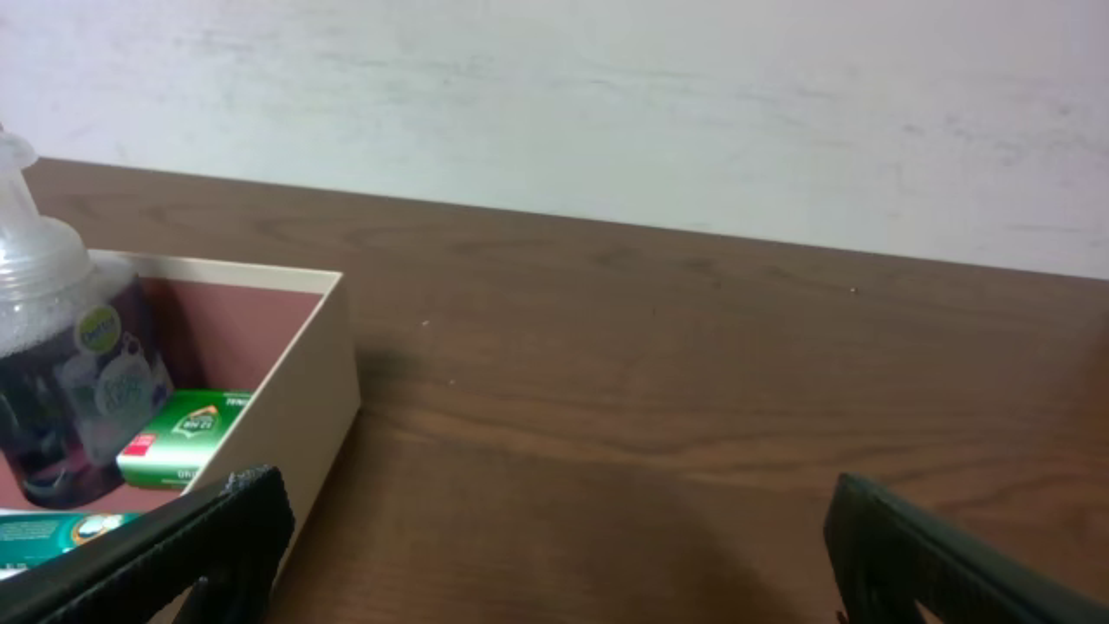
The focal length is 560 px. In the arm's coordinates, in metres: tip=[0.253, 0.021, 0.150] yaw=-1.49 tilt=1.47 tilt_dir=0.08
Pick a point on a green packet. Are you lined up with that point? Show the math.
Green packet: pixel (170, 449)
Going straight down, the gripper lands: below the picture
Error right in the picture ≈ -0.176 m
Error up in the picture ≈ 0.127 m
Picture right, in the arm's axes = (cos(yaw), sin(yaw)) = (cos(-1.49), sin(-1.49)) = (0.081, -0.997)
Picture up, in the arm's axes = (-sin(yaw), cos(yaw)) = (0.997, 0.081)
Move = error right * picture right + error up * picture up = -0.176 * (0.081, -0.997) + 0.127 * (0.997, 0.081) = (0.112, 0.186) m
Goal = tip + move = (0.253, 0.021) + (0.112, 0.186) = (0.365, 0.207) m
Length of the move = sqrt(0.112^2 + 0.186^2) = 0.217 m
Lined up (within 0.02 m)? 0.217 >= 0.02, so no
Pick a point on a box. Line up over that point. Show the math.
Box: pixel (252, 318)
Going straight down, the gripper lands: below the picture
Error right in the picture ≈ -0.161 m
Error up in the picture ≈ 0.193 m
Picture right, in the arm's axes = (cos(yaw), sin(yaw)) = (cos(-1.49), sin(-1.49)) = (0.081, -0.997)
Picture up, in the arm's axes = (-sin(yaw), cos(yaw)) = (0.997, 0.081)
Move = error right * picture right + error up * picture up = -0.161 * (0.081, -0.997) + 0.193 * (0.997, 0.081) = (0.179, 0.176) m
Goal = tip + move = (0.253, 0.021) + (0.179, 0.176) = (0.432, 0.197) m
Length of the move = sqrt(0.179^2 + 0.176^2) = 0.251 m
Already lined up (within 0.02 m)? 0.251 >= 0.02, so no
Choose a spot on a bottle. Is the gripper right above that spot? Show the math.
Bottle: pixel (87, 387)
Going straight down, the gripper lands: below the picture
Error right in the picture ≈ -0.205 m
Error up in the picture ≈ 0.130 m
Picture right, in the arm's axes = (cos(yaw), sin(yaw)) = (cos(-1.49), sin(-1.49)) = (0.081, -0.997)
Picture up, in the arm's axes = (-sin(yaw), cos(yaw)) = (0.997, 0.081)
Move = error right * picture right + error up * picture up = -0.205 * (0.081, -0.997) + 0.130 * (0.997, 0.081) = (0.113, 0.215) m
Goal = tip + move = (0.253, 0.021) + (0.113, 0.215) = (0.366, 0.236) m
Length of the move = sqrt(0.113^2 + 0.215^2) = 0.243 m
Lined up (within 0.02 m)? 0.243 >= 0.02, so no
